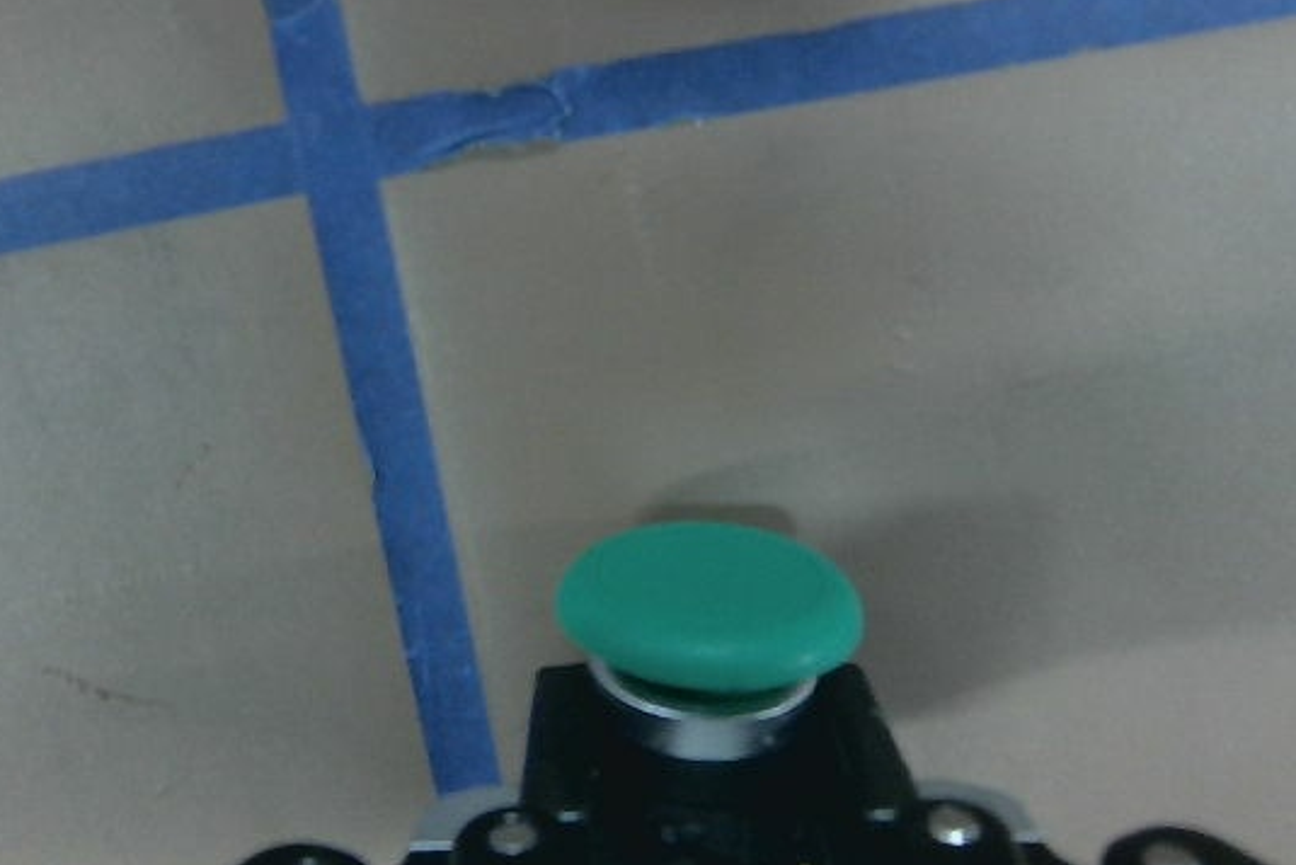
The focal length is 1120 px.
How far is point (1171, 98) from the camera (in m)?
0.166
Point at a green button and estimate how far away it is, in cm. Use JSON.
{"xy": [686, 606], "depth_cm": 14.9}
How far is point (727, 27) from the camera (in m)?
0.162
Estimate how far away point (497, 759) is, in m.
0.177
